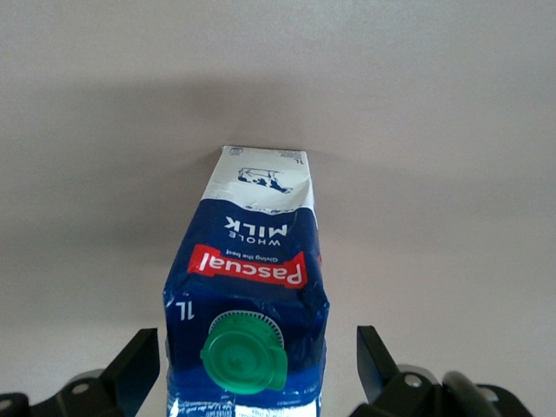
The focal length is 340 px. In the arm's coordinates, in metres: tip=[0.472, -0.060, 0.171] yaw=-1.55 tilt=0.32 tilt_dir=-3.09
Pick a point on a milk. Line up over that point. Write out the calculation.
Milk: pixel (252, 261)
Spot straight below the gripper: (258, 332)
Offset right in the picture ≈ -0.002 m
Offset up in the picture ≈ 0.036 m
Picture right, in the arm's axes = (cos(yaw), sin(yaw)) = (cos(-1.55), sin(-1.55)) = (0.021, -1.000)
Picture up, in the arm's axes = (-sin(yaw), cos(yaw)) = (1.000, 0.021)
Move = offset right · picture right + offset up · picture up = -0.002 · (0.021, -1.000) + 0.036 · (1.000, 0.021) = (0.036, 0.003) m
Goal = tip + move = (0.472, -0.060) + (0.036, 0.003) = (0.508, -0.057) m
Length of the move = √(0.036² + 0.003²) = 0.036 m
Already lined up (within 0.02 m)? 0.036 ≥ 0.02, so no
